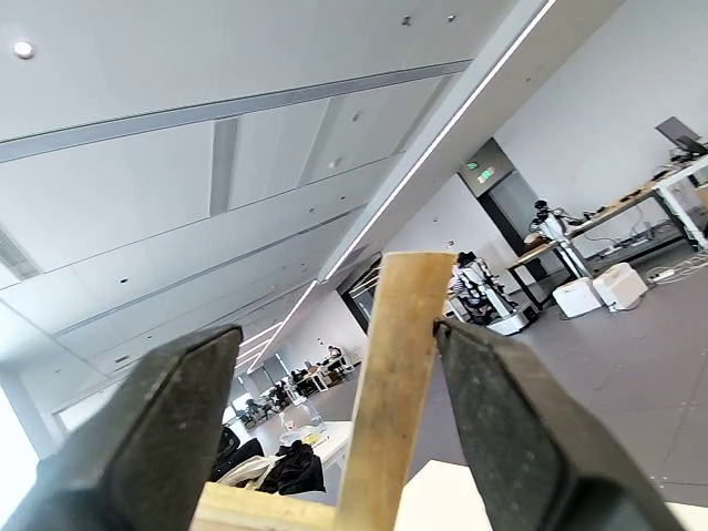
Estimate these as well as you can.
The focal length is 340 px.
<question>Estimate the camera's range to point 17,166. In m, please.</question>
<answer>1.504 m.</answer>
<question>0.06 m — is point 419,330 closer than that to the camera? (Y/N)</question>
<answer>N.</answer>
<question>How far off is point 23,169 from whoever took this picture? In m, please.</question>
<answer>1.530 m.</answer>
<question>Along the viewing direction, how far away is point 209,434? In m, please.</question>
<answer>0.073 m.</answer>
